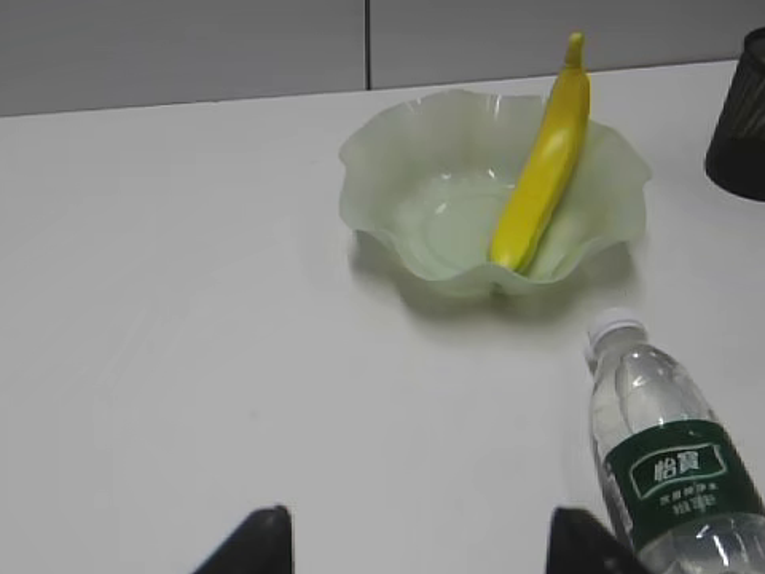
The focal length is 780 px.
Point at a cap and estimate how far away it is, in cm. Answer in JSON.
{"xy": [614, 319], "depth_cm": 45.6}
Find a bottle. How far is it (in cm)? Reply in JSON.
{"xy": [678, 487], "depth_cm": 36.2}
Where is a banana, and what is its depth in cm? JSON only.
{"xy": [550, 166], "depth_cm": 54.5}
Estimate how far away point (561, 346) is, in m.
0.489
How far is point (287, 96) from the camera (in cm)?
69.9
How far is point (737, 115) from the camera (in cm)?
57.9
